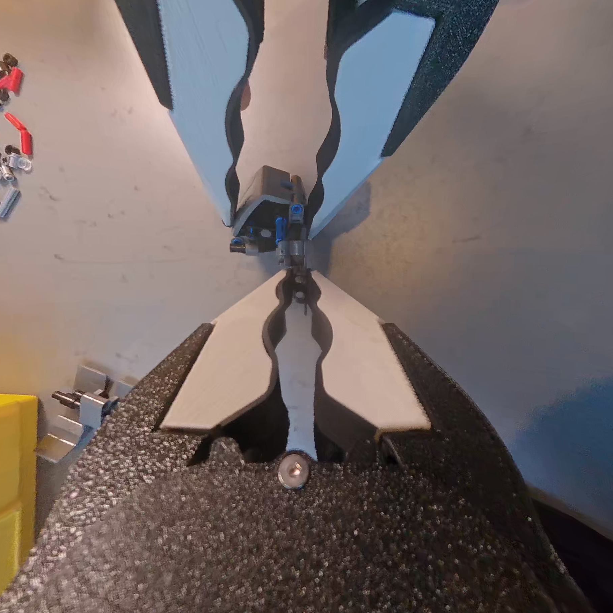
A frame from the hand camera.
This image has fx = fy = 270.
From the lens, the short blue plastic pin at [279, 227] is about 13.9 cm away.
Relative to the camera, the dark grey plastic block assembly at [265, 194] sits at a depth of 12.9 cm.
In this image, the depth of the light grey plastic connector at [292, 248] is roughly 13.4 cm.
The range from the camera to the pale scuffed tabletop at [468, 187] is 16.3 cm.
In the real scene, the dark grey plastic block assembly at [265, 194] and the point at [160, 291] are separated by 10.7 cm, point to point.
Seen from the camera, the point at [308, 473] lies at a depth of 5.3 cm.
